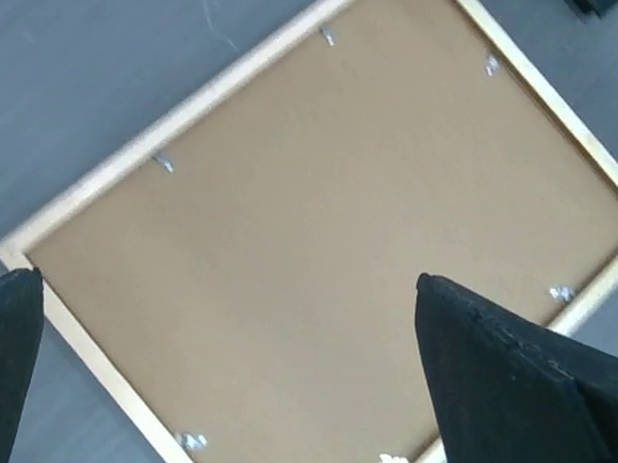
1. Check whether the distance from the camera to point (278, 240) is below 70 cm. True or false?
True.
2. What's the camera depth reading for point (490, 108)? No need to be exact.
56 cm.
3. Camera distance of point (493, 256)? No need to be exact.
54 cm.
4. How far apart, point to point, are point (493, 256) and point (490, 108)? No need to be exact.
13 cm.
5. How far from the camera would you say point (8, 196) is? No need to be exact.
45 cm.
